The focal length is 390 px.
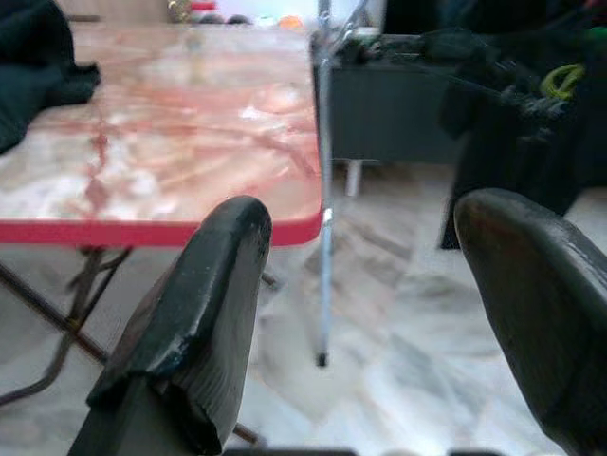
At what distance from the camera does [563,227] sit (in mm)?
72

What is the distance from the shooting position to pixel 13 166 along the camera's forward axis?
25.6 centimetres

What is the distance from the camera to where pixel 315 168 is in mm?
260

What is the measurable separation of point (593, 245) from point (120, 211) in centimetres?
21.1

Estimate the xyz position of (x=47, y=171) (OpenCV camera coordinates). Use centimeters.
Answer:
(-16.9, -3.4, 25.0)

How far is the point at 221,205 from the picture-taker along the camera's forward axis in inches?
3.47

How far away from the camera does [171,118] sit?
34.6 cm

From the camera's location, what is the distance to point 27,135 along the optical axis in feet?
0.991

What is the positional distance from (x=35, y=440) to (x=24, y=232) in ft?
2.862

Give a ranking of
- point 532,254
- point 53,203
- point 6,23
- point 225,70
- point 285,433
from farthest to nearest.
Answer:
point 285,433 > point 225,70 > point 6,23 > point 53,203 > point 532,254

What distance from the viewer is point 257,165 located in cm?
26.4

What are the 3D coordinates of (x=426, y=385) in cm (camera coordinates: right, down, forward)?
(30.4, 40.3, 95.7)

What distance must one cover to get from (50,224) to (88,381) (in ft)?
3.046

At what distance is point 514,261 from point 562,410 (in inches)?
1.05

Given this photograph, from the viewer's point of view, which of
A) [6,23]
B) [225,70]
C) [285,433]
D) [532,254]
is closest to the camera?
[532,254]

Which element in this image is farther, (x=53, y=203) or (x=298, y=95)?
(x=298, y=95)

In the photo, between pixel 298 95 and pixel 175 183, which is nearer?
pixel 175 183

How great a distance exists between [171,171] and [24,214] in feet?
0.278

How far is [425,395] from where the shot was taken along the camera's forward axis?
933 mm

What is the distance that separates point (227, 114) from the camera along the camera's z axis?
357 millimetres

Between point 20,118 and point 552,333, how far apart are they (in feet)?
1.302

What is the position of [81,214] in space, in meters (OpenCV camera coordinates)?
(-0.123, -0.005, 0.210)

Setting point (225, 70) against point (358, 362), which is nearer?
point (225, 70)
